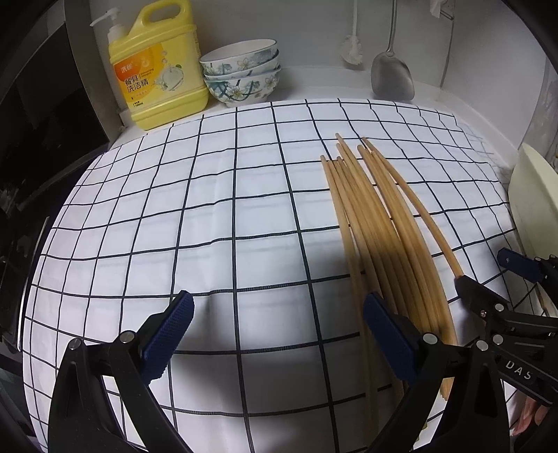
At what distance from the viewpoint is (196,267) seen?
0.460 ft

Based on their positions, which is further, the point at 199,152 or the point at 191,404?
the point at 199,152

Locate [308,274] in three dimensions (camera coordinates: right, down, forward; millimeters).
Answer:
(19, 27, 134)

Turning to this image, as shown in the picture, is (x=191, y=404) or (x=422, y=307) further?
(x=422, y=307)

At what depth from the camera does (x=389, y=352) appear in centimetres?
7.3

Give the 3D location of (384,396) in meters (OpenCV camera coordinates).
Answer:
(0.062, 0.095, 0.085)

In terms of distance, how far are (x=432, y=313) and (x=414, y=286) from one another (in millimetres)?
24

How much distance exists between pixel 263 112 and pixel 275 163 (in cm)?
10.2

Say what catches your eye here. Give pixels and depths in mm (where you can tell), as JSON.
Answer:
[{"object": "dark appliance", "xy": [31, 139]}, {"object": "yellow detergent bottle", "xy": [157, 70], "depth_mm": 202}]

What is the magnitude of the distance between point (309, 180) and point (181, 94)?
0.819ft

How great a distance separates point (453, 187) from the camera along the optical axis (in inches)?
6.83

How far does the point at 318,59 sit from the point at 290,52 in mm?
56

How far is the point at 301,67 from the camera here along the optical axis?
308 millimetres

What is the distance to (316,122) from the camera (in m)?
0.233

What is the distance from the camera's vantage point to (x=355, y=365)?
100mm

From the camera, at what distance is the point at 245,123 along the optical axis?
23.5 cm

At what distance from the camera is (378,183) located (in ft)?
0.570

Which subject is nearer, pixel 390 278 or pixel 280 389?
pixel 280 389
